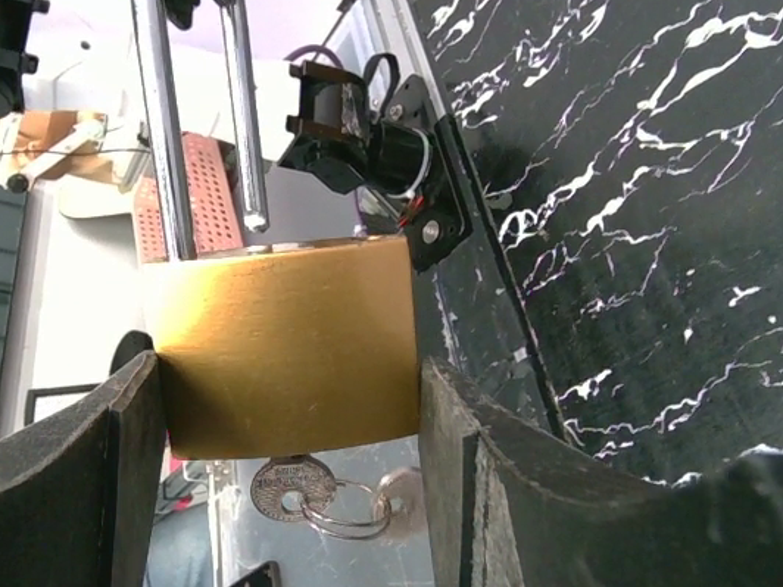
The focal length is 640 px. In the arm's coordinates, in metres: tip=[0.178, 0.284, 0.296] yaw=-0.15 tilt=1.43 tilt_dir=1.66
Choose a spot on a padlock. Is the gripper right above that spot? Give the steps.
Padlock: at (287, 350)
Spot straight below the gripper: (297, 365)
Offset right in the picture ~ 0.012 m
Offset up in the picture ~ -0.001 m
Picture right, in the arm's axes = (cos(yaw), sin(yaw)) = (cos(-0.15), sin(-0.15)) = (0.989, -0.149)
Picture up, in the arm's axes = (-sin(yaw), cos(yaw)) = (0.149, 0.989)
Move = offset right * picture right + offset up * picture up = 0.012 * (0.989, -0.149) + (-0.001) * (0.149, 0.989) = (0.012, -0.003) m
Target = tip + move = (0.178, 0.284) + (0.012, -0.003) = (0.190, 0.281) m
Distance to move = sqrt(0.012**2 + (-0.003)**2) = 0.012 m
Lined up (within 0.02 m)? 0.012 < 0.02, so yes
